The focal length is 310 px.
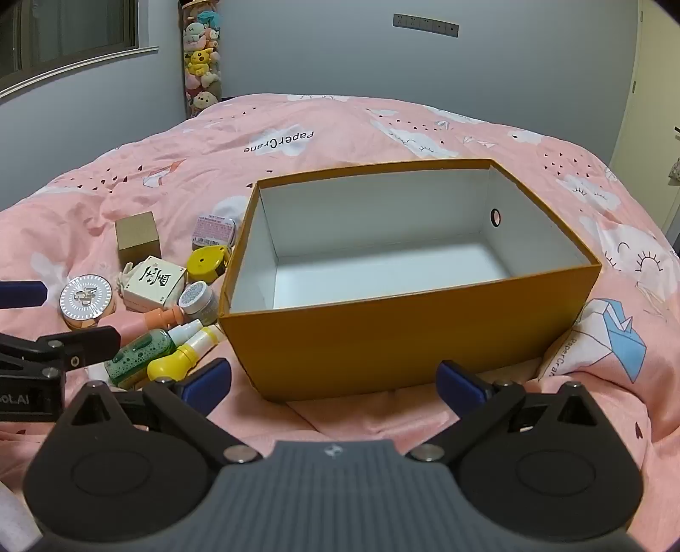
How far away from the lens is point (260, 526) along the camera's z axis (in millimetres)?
37

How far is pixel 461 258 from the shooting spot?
0.38 meters

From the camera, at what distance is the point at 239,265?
0.26 meters

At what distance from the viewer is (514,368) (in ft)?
0.84

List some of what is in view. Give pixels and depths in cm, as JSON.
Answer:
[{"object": "orange box", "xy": [408, 340], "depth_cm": 21.8}]

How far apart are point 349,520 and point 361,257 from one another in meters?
0.37

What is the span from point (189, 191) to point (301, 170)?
23.5 centimetres

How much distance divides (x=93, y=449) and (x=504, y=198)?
406 mm

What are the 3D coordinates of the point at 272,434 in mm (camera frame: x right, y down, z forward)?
(-50, 117, 229)

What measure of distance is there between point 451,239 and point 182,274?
350mm

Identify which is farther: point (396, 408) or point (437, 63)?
point (437, 63)

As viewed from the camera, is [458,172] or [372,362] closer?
[372,362]

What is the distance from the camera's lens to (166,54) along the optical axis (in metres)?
1.44

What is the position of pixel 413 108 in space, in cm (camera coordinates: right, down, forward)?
(30.0, -68.1, 106.3)

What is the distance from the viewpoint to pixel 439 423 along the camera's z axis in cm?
23.3

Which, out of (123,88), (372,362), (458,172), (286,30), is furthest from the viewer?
(286,30)

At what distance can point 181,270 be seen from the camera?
0.36 meters

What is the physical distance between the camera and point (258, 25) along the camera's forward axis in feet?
5.13
